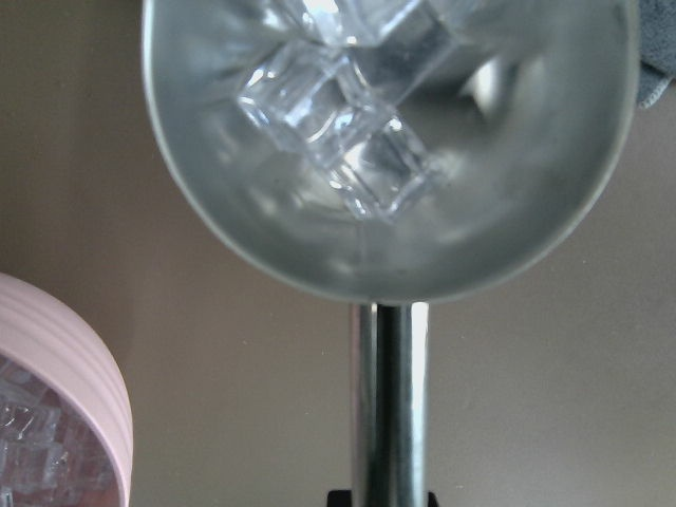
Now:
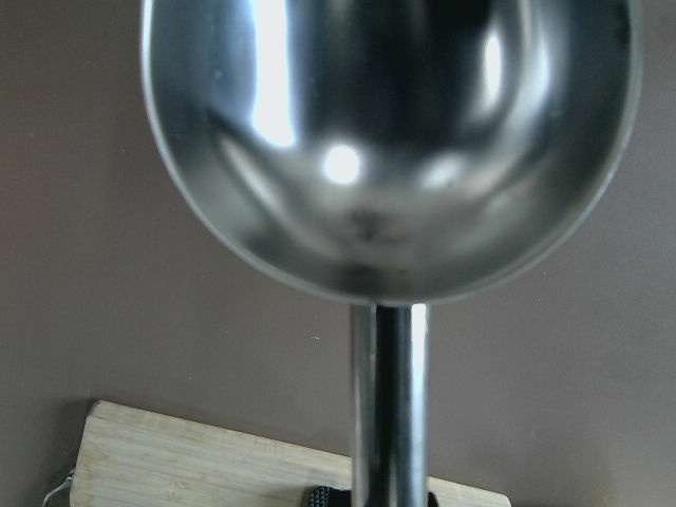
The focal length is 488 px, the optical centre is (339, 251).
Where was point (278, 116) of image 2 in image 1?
out of view
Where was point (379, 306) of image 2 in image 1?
on the gripper
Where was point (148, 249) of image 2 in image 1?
[328, 426]
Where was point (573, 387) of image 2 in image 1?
out of view
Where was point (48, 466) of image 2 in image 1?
out of view
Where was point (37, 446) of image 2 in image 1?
out of view
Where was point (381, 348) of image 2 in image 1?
on the gripper
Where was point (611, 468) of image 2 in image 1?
out of view
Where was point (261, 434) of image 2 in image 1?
out of view
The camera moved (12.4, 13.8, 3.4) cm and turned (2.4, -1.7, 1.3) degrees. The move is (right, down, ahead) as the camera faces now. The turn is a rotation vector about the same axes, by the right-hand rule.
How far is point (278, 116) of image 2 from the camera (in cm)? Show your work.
Match in image 1: out of view, so can't triangulate
Depth: about 9.7 cm
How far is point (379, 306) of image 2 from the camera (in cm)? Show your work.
Match in image 1: it moves with the camera, so can't triangulate
Depth: about 7.9 cm
